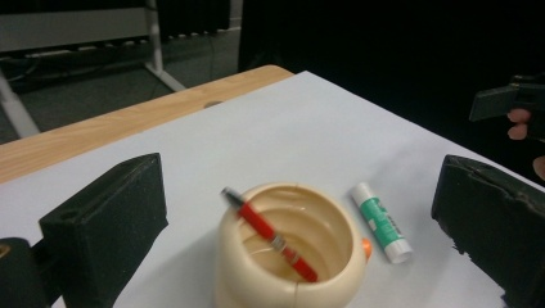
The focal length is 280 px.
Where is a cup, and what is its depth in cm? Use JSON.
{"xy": [257, 280], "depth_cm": 16.0}
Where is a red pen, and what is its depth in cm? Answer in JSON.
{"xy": [256, 221], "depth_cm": 18.5}
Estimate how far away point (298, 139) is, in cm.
43.7
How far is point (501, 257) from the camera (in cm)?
6.5
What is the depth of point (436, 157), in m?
0.463
